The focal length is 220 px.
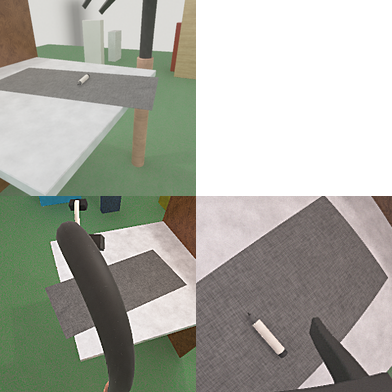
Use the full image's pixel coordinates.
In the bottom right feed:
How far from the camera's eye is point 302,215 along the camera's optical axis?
0.534m

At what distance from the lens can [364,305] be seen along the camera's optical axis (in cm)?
56.0

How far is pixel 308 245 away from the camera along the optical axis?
52.1cm

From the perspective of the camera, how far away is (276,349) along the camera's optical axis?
42.2 centimetres

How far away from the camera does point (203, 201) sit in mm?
433

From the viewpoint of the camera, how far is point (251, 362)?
1.352 feet

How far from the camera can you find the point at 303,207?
21.39 inches

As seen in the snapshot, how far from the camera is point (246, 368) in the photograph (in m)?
0.406

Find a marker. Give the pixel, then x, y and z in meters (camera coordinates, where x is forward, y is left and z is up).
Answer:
[267,336], at (0.418, 0.048, -0.082)
